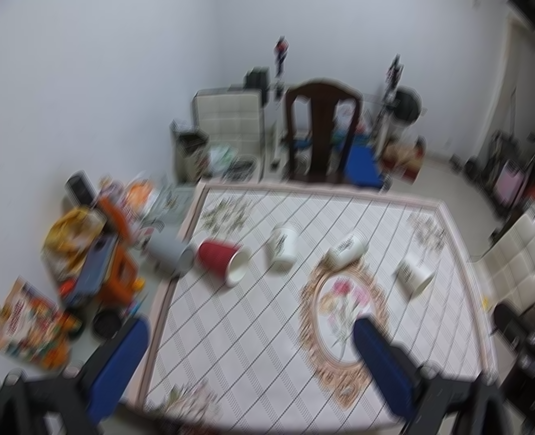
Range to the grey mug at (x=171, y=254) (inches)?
20.7 inches
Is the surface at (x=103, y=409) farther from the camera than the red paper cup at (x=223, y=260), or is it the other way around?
the red paper cup at (x=223, y=260)
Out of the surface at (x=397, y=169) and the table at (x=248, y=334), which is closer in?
the table at (x=248, y=334)
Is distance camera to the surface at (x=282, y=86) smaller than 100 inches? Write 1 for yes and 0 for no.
1
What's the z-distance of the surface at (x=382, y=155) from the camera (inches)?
86.1 inches
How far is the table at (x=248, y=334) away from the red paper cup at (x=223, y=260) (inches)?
6.5 inches
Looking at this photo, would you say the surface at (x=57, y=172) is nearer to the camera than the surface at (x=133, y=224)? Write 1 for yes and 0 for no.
1
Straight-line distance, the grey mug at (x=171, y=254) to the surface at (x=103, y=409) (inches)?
19.6 inches
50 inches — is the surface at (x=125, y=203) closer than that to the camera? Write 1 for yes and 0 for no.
1
